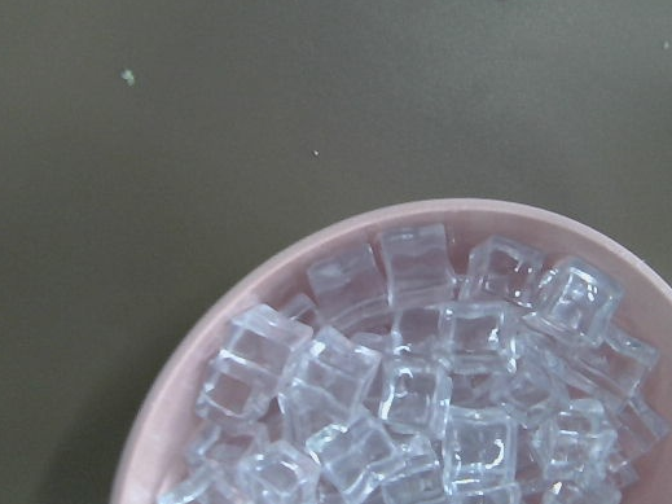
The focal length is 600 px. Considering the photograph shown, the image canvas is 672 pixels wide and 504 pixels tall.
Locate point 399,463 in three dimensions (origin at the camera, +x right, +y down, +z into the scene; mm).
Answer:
(22, 74, 209)

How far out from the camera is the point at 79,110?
25.1 cm

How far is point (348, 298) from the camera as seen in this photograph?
0.682ft

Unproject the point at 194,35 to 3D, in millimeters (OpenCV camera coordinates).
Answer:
(-59, -91, 256)

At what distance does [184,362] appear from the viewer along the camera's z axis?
176 millimetres

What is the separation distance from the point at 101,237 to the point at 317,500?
137mm

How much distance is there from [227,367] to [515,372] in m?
0.10

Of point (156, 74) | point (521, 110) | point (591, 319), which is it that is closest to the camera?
point (591, 319)

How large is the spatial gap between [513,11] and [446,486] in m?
0.21

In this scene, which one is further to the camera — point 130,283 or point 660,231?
point 660,231

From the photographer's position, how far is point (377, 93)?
26.7cm

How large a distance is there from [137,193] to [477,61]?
162 millimetres

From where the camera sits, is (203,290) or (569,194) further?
(569,194)

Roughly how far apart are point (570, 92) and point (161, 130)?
0.615 ft

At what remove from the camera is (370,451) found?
0.679 ft

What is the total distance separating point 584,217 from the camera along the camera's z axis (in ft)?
0.93

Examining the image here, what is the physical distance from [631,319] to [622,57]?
14.6cm

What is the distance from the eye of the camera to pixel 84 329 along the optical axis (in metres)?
0.25

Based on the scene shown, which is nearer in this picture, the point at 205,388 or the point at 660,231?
the point at 205,388

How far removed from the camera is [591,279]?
19.6 cm

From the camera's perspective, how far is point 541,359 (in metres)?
0.21

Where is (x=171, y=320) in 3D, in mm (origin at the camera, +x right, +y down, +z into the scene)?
(-70, 29, 259)

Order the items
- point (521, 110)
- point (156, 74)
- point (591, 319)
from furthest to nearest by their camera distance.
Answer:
point (521, 110) → point (156, 74) → point (591, 319)
